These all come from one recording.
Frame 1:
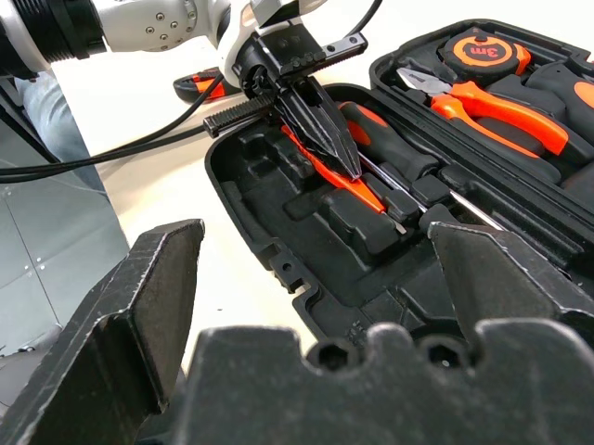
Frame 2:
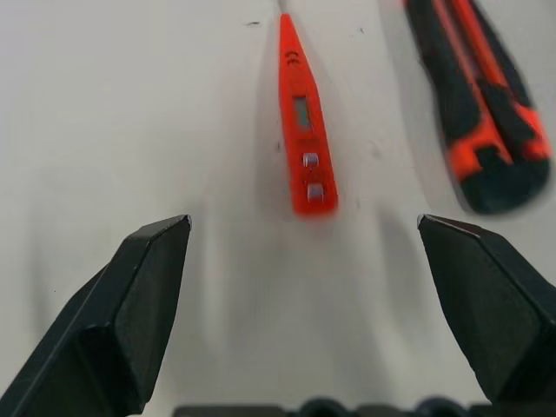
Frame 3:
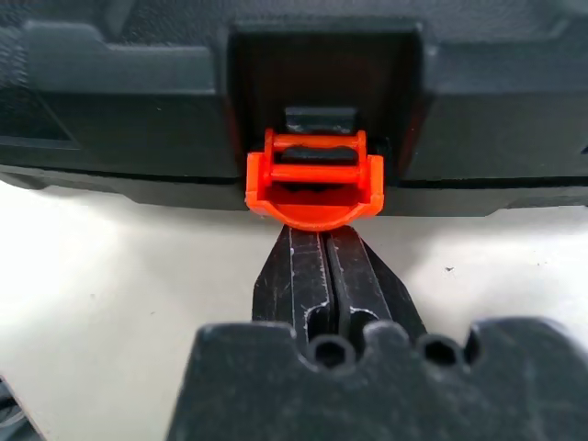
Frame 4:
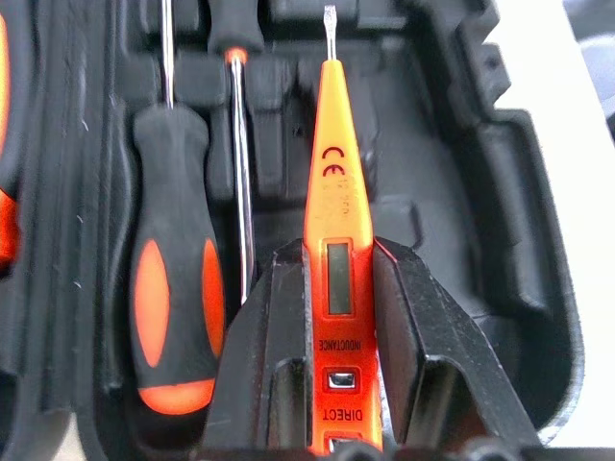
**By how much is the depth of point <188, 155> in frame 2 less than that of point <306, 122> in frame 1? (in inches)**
4.2

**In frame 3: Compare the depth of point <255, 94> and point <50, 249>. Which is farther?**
point <50, 249>

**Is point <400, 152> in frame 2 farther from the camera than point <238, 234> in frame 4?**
yes

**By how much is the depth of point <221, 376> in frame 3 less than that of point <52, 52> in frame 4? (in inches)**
2.7

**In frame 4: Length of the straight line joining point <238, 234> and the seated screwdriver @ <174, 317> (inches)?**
1.2

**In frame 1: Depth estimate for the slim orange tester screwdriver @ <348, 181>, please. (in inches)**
9.3

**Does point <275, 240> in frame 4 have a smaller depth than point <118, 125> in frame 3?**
no

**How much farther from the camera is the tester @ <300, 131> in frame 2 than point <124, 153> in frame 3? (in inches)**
2.5

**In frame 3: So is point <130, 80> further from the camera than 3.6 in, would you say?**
no

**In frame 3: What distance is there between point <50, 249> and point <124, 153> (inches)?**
2.8

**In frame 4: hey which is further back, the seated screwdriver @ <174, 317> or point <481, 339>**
seated screwdriver @ <174, 317>

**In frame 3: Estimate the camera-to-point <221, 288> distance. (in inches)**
4.4

